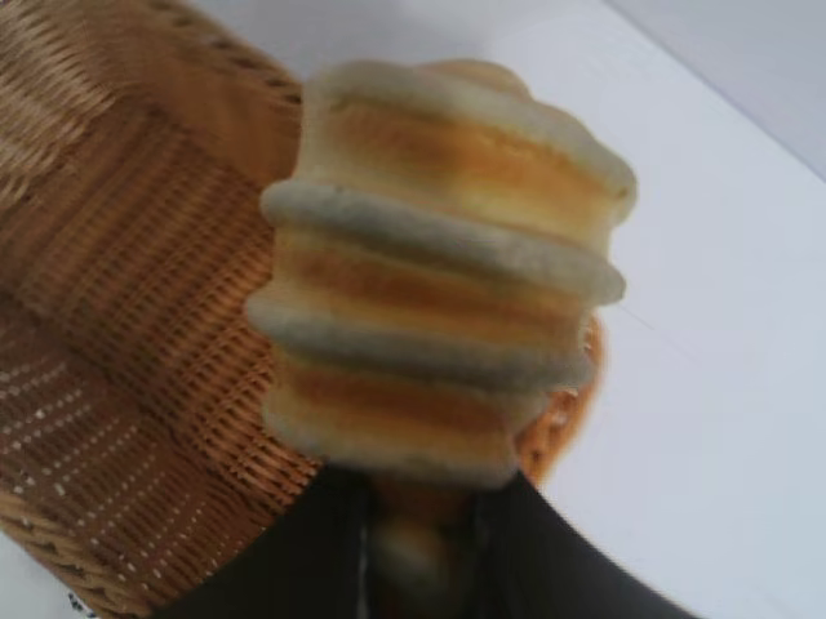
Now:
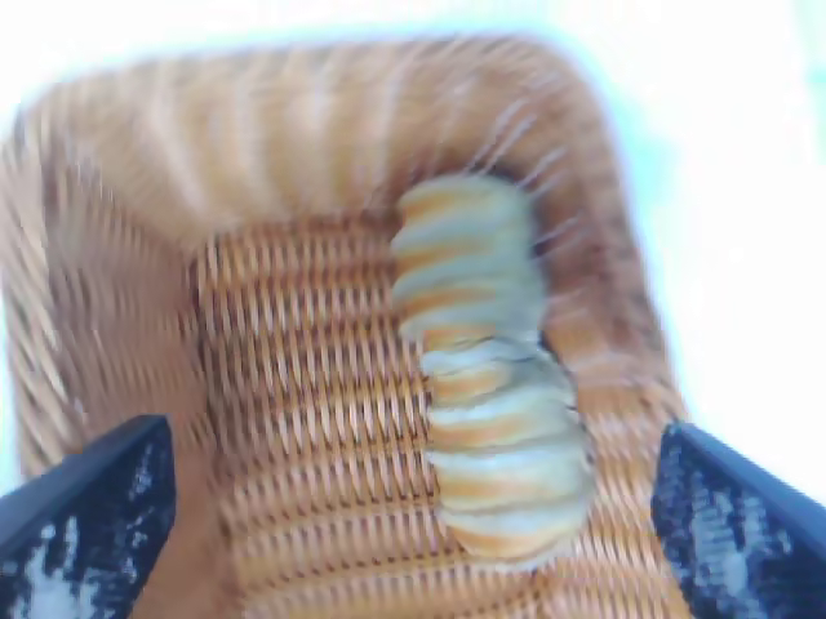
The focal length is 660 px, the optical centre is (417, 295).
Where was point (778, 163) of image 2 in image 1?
out of view
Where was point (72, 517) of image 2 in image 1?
on the gripper
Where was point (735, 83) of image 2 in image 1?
out of view
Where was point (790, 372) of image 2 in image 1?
[636, 149]
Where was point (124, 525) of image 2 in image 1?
on the gripper
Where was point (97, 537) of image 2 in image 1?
on the gripper
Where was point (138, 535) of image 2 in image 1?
on the gripper
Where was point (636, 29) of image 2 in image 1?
out of view
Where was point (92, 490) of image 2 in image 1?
on the gripper
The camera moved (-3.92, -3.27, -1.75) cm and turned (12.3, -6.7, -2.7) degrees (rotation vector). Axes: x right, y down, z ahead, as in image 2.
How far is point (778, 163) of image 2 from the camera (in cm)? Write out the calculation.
In image 1: out of view, so can't triangulate
Depth ≈ 34.8 cm
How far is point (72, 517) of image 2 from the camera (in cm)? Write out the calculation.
In image 1: it moves with the camera, so can't triangulate
Depth ≈ 8.8 cm
